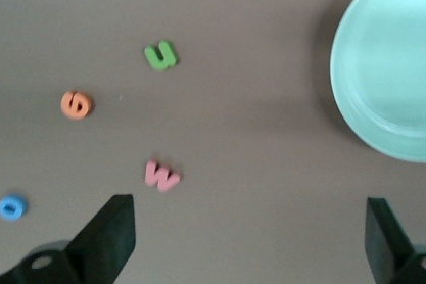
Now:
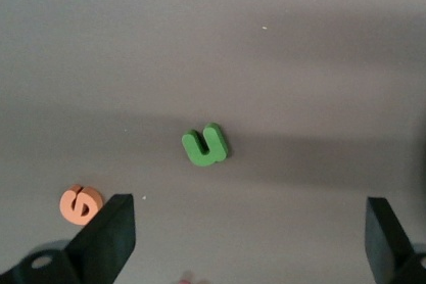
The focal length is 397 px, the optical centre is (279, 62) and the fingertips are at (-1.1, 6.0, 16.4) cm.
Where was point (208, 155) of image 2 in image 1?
[163, 61]
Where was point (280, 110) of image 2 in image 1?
[211, 28]
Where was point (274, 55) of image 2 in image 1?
out of view
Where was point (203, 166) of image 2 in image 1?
[160, 70]
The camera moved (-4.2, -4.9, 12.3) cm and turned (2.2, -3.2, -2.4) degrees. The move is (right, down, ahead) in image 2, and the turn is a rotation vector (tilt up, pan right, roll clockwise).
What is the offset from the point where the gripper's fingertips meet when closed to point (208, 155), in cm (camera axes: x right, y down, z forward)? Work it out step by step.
Same point in image 1: (163, 61)
Lens distortion: small
With the camera's turn undone = (163, 61) rotated by (-2.2, 3.2, 2.4) degrees = (186, 72)
Parallax in y = 72 − 155 = -83 px
Pixels from centre = 72 − 62 = 10 px
Depth = (focal length × move down − pixels from centre × move ahead) ÷ parallax = (397 × (-4.9) − 10 × 12.3) ÷ (-83) = (-1945.3 − 123) ÷ (-83) = -2068.3 ÷ (-83) = 24.9 cm
Right of the camera = (x − centre x) × depth ÷ focal length = (208 − 279) × 24.9 ÷ 397 = -4.5 cm
Down from the camera = (y − centre y) × depth ÷ focal length = (155 − 62) × 24.9 ÷ 397 = 5.8 cm
Offset = (right, down, depth) − fingertips = (-4.5, 5.8, 24.9) − (-1.1, 6.0, 16.4) = (-3.4, -0.2, 8.5) cm
Is that point where the fingertips would close? no
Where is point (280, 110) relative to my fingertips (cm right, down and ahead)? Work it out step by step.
Same point in image 1: (211, 28)
Lens distortion: small
With the camera's turn undone = (211, 28) rotated by (-2.2, 3.2, 2.4) degrees = (235, 41)
Parallax in y = 41 − 110 = -69 px
Pixels from centre = 41 − 62 = -21 px
Depth = (focal length × move down − pixels from centre × move ahead) ÷ parallax = (397 × (-4.9) − (-21) × 12.3) ÷ (-69) = (-1945.3 − (-258.3)) ÷ (-69) = -1687 ÷ (-69) = 24.4 cm
Right of the camera = (x − centre x) × depth ÷ focal length = (280 − 279) × 24.4 ÷ 397 = 0.1 cm
Down from the camera = (y − centre y) × depth ÷ focal length = (110 − 62) × 24.4 ÷ 397 = 3.0 cm
Offset = (right, down, depth) − fingertips = (0.1, 3.0, 24.4) − (-1.1, 6.0, 16.4) = (1.2, -3.0, 8.0) cm
Is that point where the fingertips would close? no
